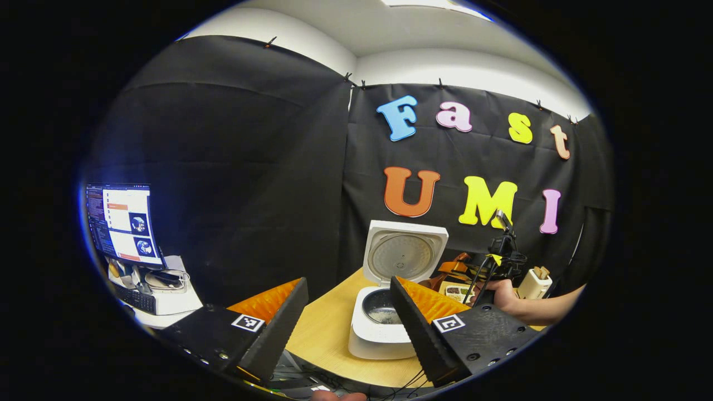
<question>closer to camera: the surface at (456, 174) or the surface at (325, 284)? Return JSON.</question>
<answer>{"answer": "surface at (456, 174)"}</answer>
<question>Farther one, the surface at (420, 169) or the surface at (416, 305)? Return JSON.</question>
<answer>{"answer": "surface at (420, 169)"}</answer>
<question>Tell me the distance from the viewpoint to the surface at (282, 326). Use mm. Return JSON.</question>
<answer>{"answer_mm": 76}</answer>
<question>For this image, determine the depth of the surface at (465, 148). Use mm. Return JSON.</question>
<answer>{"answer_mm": 879}</answer>
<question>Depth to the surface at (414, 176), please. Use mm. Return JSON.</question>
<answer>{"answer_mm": 1026}</answer>
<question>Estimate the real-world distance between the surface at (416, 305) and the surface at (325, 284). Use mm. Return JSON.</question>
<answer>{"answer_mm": 1210}</answer>
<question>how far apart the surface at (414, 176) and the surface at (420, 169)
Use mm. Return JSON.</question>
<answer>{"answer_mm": 67}</answer>
